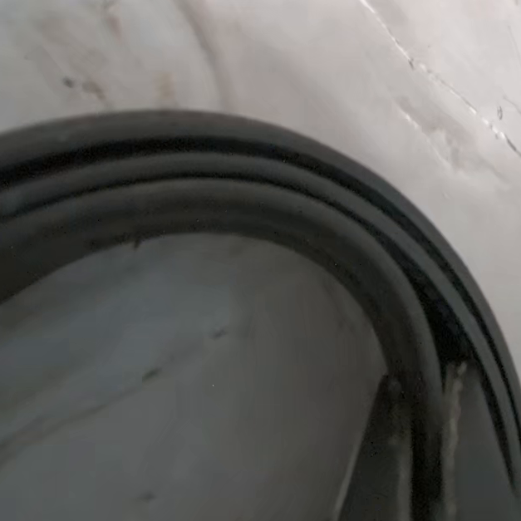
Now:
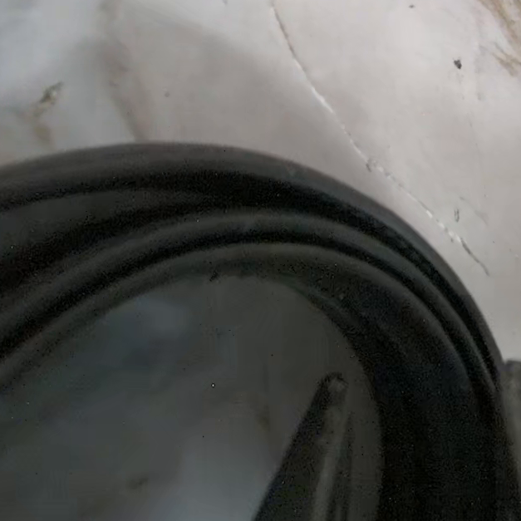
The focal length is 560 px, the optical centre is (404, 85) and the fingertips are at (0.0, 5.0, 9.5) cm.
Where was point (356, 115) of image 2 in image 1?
[396, 16]
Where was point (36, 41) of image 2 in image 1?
out of view
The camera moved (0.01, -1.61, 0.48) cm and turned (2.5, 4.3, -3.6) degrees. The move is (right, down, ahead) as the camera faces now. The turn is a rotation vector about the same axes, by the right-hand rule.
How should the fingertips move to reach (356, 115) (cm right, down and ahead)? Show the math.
Same point in image 1: (396, 16)
Lens distortion: small, but non-square pixels can throw off triangulation
Depth by eye ≈ 12.5 cm
Right of the camera = (x − centre x) × depth ÷ focal length = (356 − 404) × 12.5 ÷ 560 = -1.1 cm
Down from the camera = (y − centre y) × depth ÷ focal length = (115 − 85) × 12.5 ÷ 560 = 0.7 cm
Offset = (right, down, depth) − fingertips = (-1.1, 0.7, 12.5) − (0.0, 5.0, 9.5) = (-1.1, -4.3, 3.0) cm
Between the fingers? no
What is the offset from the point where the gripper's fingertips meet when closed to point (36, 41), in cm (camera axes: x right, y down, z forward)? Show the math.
Same point in image 1: out of view, so can't triangulate
Depth by eye ≈ 8.9 cm
Right of the camera = (x − centre x) × depth ÷ focal length = (36 − 404) × 8.9 ÷ 560 = -5.8 cm
Down from the camera = (y − centre y) × depth ÷ focal length = (41 − 85) × 8.9 ÷ 560 = -0.7 cm
Offset = (right, down, depth) − fingertips = (-5.8, -0.7, 8.9) − (0.0, 5.0, 9.5) = (-5.8, -5.7, -0.6) cm
Between the fingers? no
